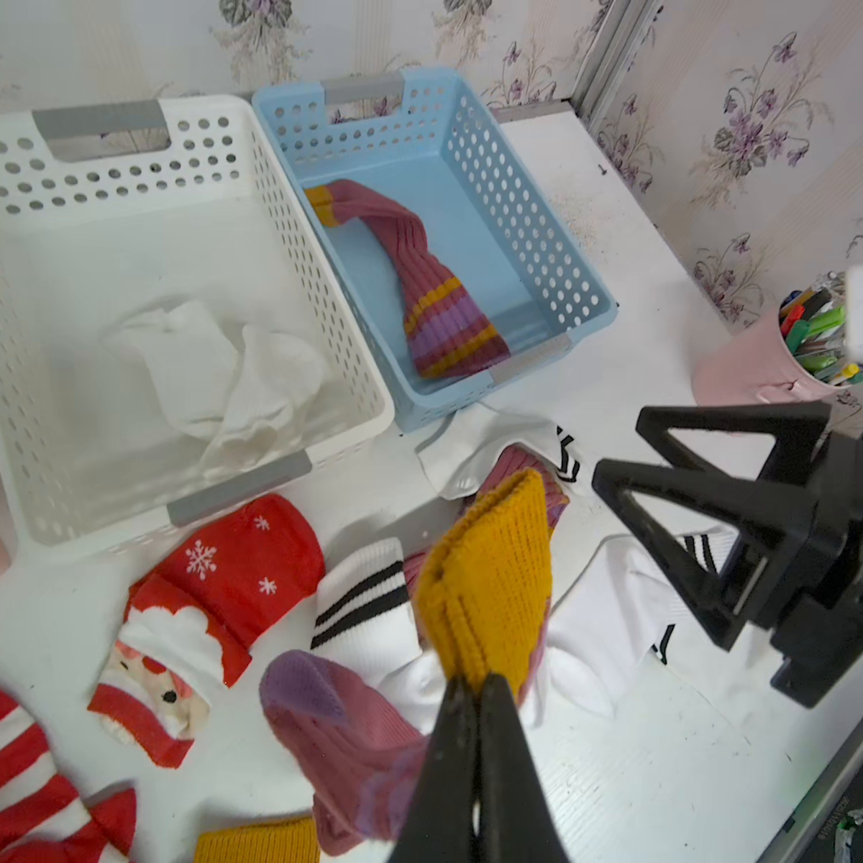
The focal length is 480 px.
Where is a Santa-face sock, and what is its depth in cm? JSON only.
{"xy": [246, 567], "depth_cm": 33.3}
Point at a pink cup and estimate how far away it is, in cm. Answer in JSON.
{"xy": [749, 372], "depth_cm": 46.2}
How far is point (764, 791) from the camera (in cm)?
39.4
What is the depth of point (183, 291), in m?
0.41
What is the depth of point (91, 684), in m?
0.30
